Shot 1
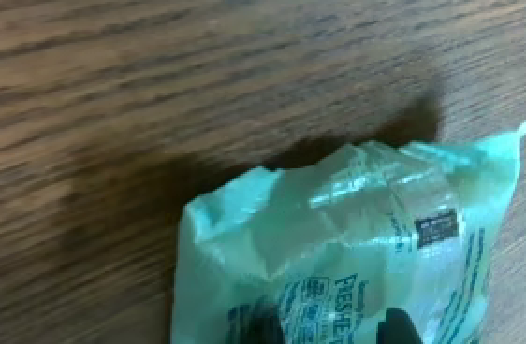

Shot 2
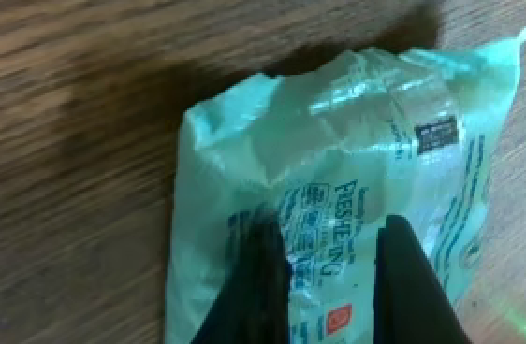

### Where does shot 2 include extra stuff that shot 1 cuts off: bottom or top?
bottom

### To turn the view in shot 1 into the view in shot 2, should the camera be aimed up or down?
down

